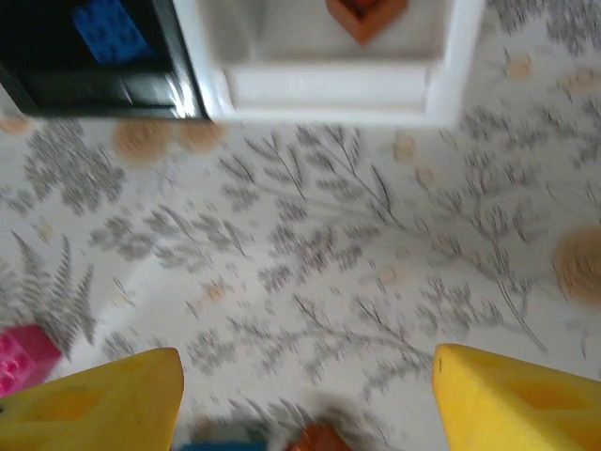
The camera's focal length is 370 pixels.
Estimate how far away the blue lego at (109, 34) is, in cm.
22.9
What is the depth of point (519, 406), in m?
0.06
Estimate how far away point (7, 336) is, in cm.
21.5
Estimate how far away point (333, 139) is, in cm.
20.3
